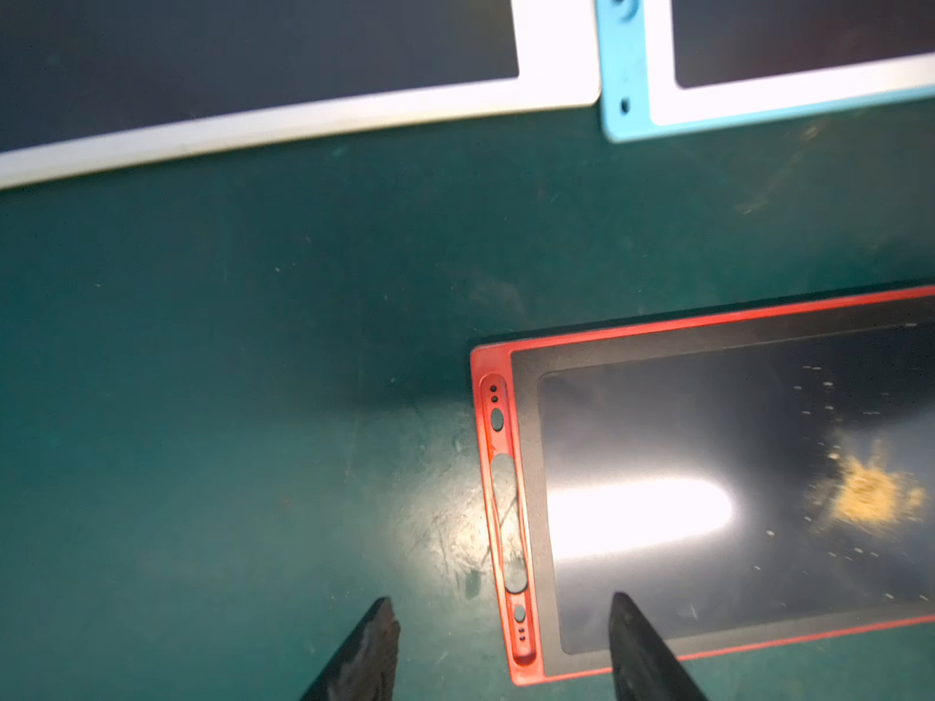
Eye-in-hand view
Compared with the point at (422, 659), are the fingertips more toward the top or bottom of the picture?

top

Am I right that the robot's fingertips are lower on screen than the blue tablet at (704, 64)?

yes

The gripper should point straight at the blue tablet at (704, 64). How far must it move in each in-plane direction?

right: 68 mm / up: 115 mm

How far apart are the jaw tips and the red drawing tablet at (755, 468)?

126 mm

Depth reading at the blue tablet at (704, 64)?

132 mm

